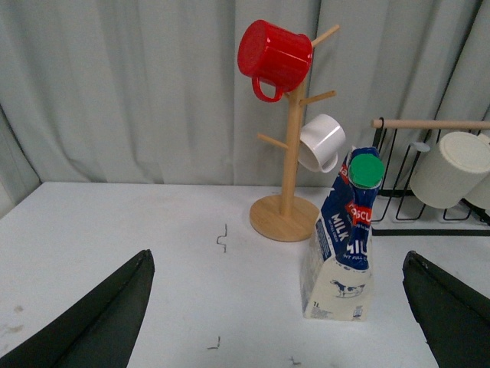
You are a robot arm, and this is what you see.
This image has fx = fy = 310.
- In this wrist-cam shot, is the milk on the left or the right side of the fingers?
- right
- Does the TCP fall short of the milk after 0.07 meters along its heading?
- yes
